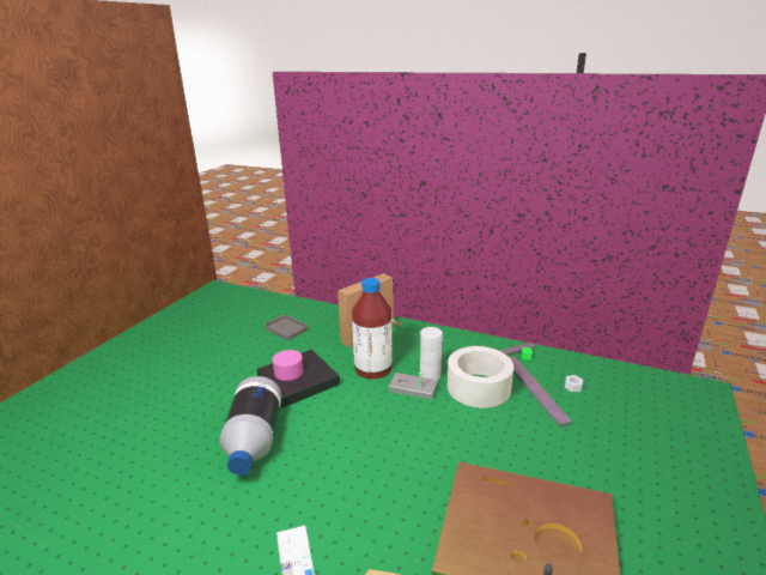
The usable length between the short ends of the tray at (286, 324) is 7.2 cm.
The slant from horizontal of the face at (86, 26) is 90 degrees.
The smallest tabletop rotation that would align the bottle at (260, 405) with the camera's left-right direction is 88 degrees.
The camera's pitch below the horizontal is 26 degrees.
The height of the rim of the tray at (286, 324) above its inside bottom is 0.8 cm.
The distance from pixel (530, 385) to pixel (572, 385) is 6.6 cm.
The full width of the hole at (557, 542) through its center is 5.1 cm.
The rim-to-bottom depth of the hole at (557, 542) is 0.8 cm.
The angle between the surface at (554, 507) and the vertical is 90 degrees.
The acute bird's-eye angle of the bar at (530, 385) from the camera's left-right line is 76 degrees.
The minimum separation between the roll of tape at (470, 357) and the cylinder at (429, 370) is 1.6 cm.
